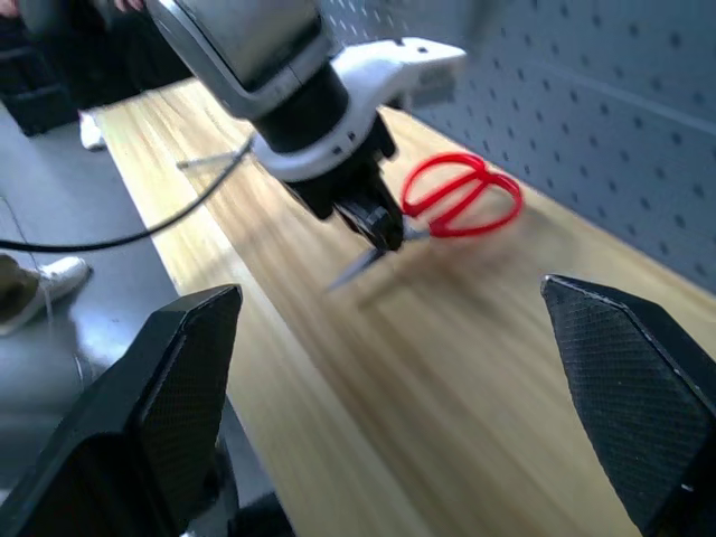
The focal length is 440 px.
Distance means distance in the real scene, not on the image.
| distance pixel x=446, y=247 to pixel x=305, y=130 | 163 mm |
| straight-line distance pixel x=377, y=223 to pixel x=462, y=141 | 223 mm |
| line length pixel x=351, y=327 to pixel x=627, y=131 | 221 mm |
| farther object (pixel x=446, y=247 | pixel x=377, y=223) | pixel x=446, y=247 |
| camera range to pixel x=349, y=74 | 220 mm |
